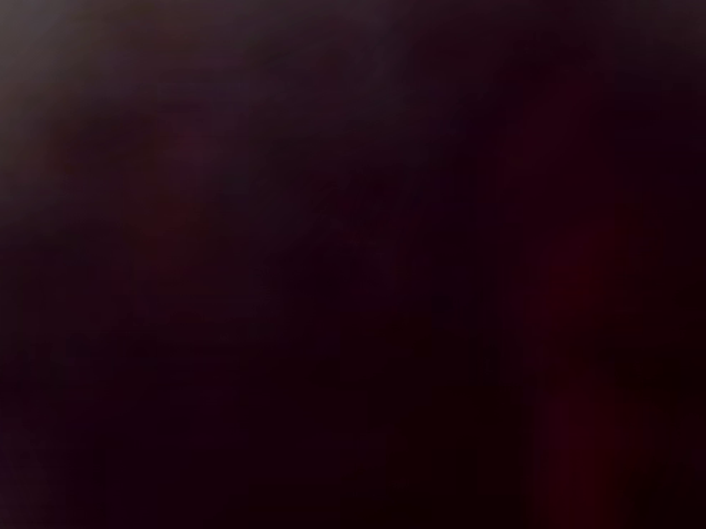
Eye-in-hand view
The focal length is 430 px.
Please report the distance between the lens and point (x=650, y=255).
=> 10.9 cm.
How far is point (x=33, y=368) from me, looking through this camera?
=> 10.6 cm.
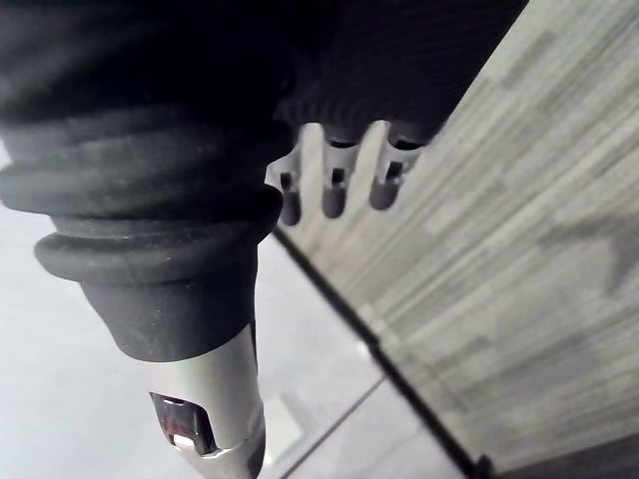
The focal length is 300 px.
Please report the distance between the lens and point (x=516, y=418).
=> 54.2 cm.
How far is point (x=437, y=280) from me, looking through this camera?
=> 58.7 cm.
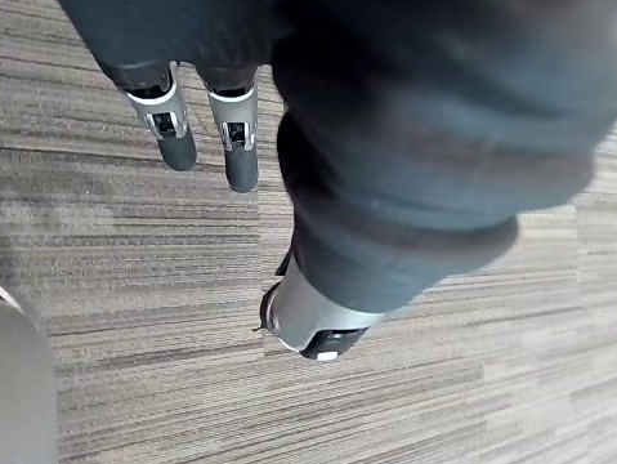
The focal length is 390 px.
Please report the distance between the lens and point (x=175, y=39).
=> 8.6 cm.
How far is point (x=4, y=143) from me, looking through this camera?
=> 42.4 cm.
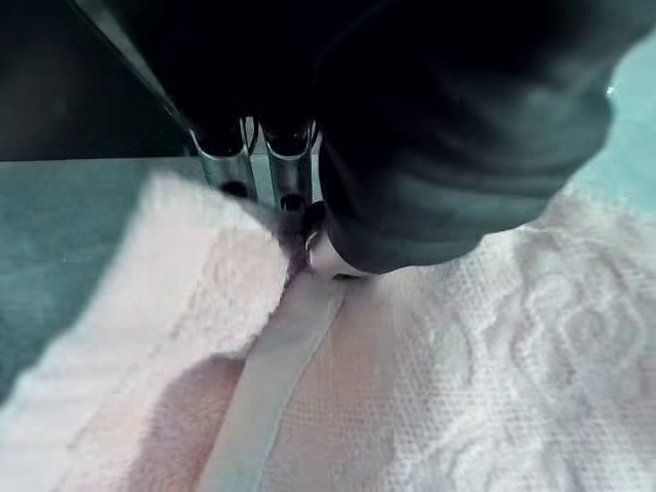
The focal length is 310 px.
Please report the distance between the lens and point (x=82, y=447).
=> 11.0 cm.
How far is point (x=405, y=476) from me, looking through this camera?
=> 10.5 cm.
